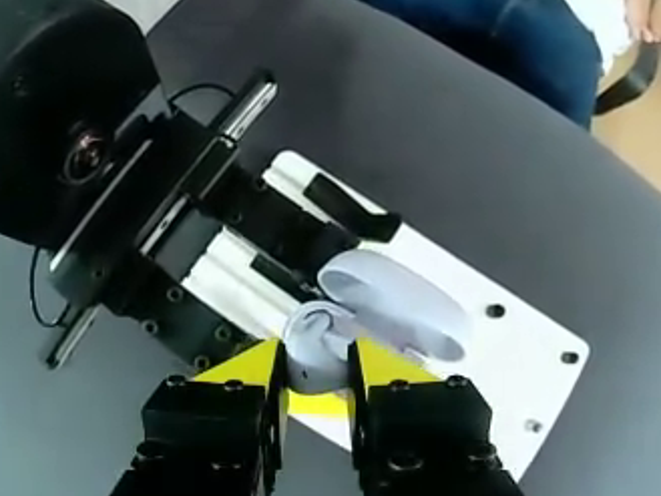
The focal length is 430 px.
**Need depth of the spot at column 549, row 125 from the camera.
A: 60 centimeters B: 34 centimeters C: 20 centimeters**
B

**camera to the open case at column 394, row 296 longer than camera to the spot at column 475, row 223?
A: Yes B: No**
B

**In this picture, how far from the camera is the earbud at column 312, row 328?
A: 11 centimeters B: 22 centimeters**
A

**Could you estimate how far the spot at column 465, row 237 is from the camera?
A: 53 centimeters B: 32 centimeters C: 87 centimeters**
B

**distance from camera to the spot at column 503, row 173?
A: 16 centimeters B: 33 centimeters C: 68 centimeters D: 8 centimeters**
B

